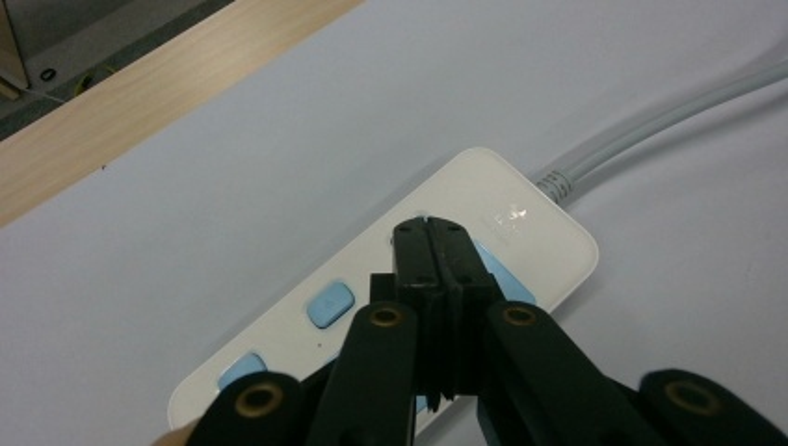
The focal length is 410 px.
- Would it be wrong to deny that the blue button at (331, 301) is to the left of the white power strip at (539, 255), from the camera's perspective?
[1] no
[2] yes
- [2]
- After rotating the picture half a turn, is the white power strip at (539, 255) on the right or left of the blue button at (331, 301)?
[1] right
[2] left
- [2]
